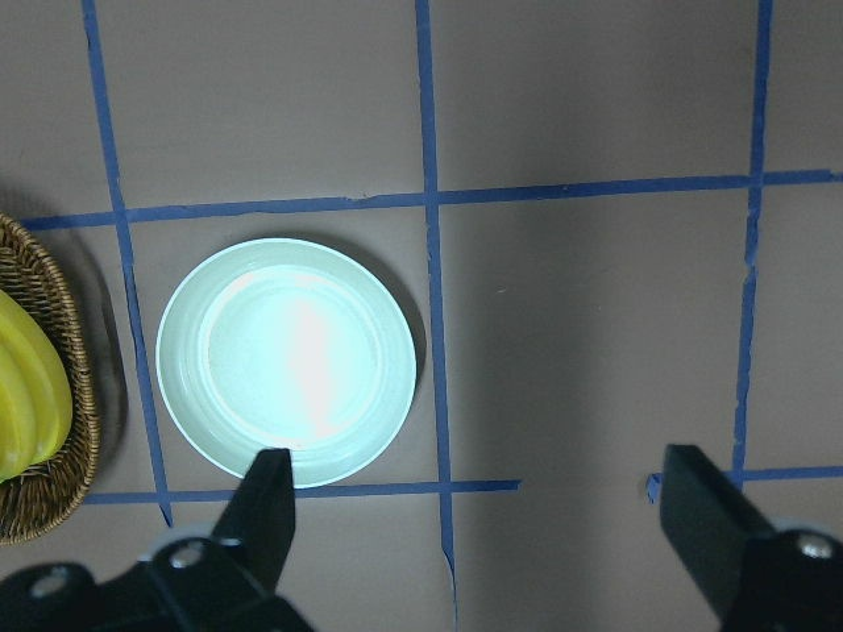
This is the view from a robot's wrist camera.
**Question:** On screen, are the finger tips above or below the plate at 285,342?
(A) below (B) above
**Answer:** (A)

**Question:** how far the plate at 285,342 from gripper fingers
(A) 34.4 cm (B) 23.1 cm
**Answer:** (A)

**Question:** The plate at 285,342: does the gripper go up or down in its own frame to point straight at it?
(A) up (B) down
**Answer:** (B)

